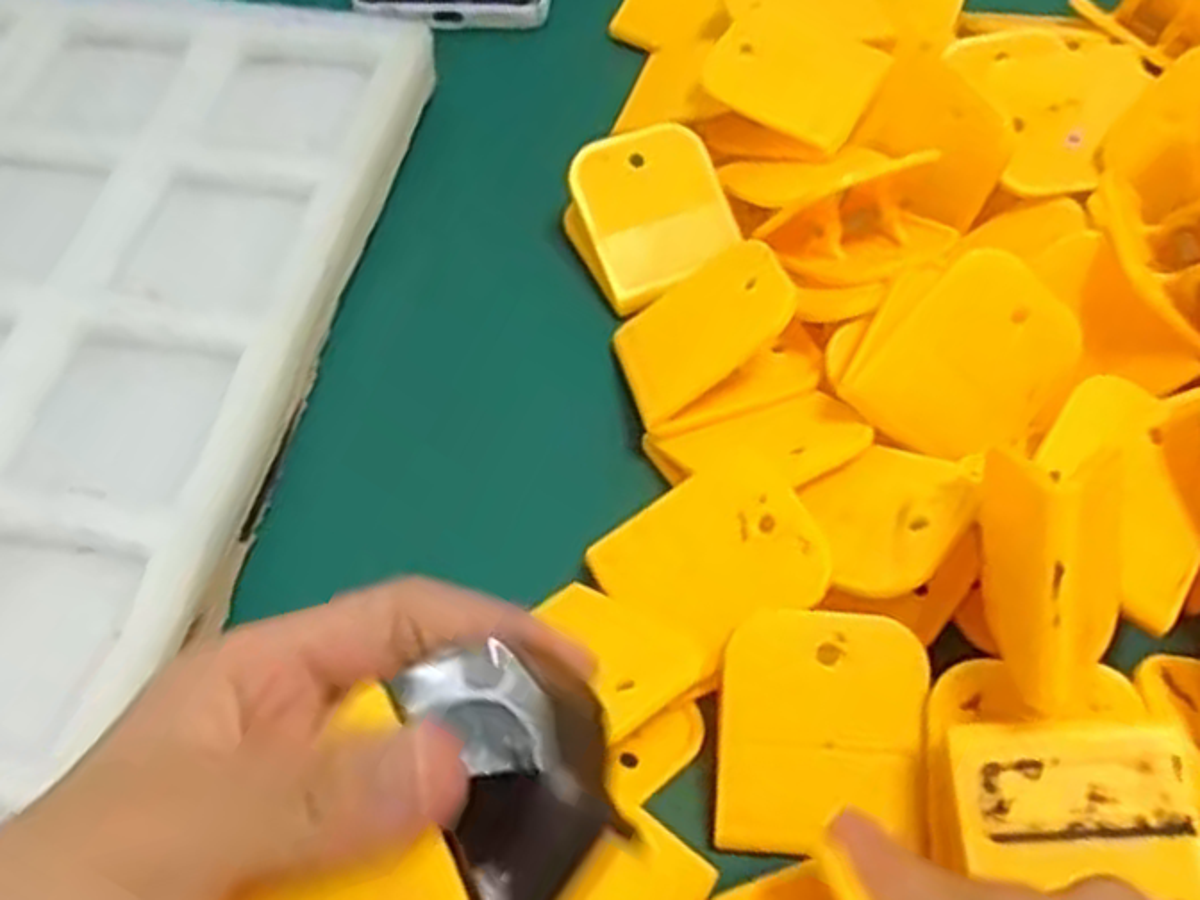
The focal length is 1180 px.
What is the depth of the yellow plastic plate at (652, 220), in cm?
38.0
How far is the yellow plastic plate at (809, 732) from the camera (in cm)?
27.4
